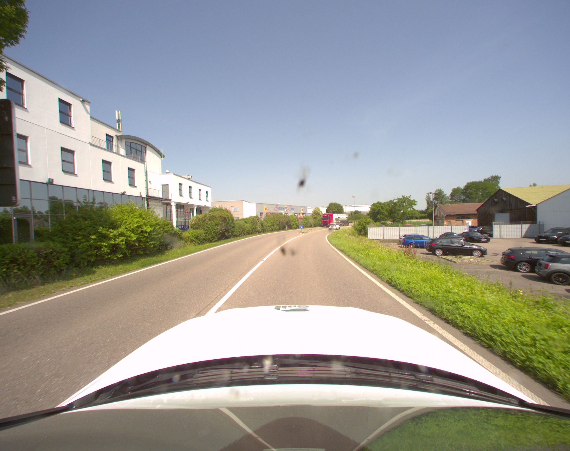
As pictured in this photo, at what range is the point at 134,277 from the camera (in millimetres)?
6298

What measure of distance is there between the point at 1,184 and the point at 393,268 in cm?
1028

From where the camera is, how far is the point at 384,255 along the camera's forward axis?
8.98m

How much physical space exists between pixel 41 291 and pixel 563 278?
64.3 ft

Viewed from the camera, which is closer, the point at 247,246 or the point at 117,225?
the point at 117,225

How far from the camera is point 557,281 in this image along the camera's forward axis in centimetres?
1033

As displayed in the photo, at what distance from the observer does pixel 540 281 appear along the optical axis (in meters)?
10.8

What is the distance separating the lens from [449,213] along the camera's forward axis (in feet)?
175

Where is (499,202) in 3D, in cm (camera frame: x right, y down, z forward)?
(3895, -402, 3951)

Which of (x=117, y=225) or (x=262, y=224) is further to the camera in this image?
(x=262, y=224)

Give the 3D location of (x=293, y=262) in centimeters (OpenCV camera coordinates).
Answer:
(17, 154, 875)

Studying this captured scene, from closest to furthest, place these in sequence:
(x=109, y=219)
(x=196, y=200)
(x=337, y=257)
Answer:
1. (x=109, y=219)
2. (x=337, y=257)
3. (x=196, y=200)

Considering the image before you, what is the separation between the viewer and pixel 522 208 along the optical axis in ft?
113

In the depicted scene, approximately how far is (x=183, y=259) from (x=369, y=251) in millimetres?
8871

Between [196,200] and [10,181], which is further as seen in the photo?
[196,200]

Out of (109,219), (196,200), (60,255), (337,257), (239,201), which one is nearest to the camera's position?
(60,255)

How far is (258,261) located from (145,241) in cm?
504

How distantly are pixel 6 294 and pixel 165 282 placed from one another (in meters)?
3.01

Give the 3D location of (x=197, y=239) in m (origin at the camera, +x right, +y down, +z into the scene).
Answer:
(-6.49, 1.07, 15.14)

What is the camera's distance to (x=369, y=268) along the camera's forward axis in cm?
711

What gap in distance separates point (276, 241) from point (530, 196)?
43.2 meters

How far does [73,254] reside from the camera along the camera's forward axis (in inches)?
275

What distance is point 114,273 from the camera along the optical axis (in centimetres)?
666
